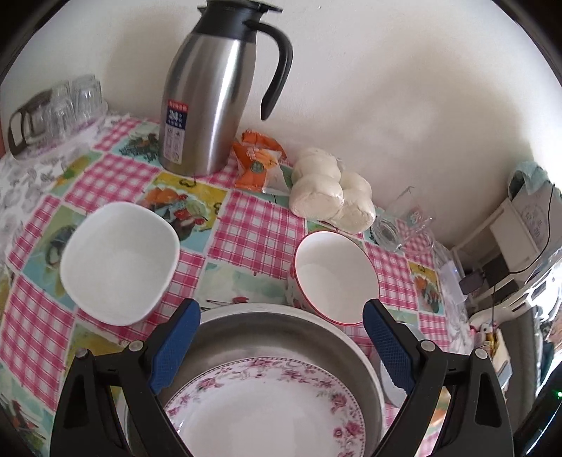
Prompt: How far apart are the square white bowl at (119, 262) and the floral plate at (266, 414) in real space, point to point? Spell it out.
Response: Twenty-two centimetres

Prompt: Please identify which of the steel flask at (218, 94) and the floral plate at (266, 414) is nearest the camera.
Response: The floral plate

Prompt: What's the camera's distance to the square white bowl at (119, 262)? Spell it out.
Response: Nineteen centimetres

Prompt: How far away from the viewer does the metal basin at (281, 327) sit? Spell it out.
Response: Eighteen centimetres

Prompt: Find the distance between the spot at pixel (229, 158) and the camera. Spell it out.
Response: Thirty-seven centimetres

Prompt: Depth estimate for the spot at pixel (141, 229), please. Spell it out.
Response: Eighteen centimetres

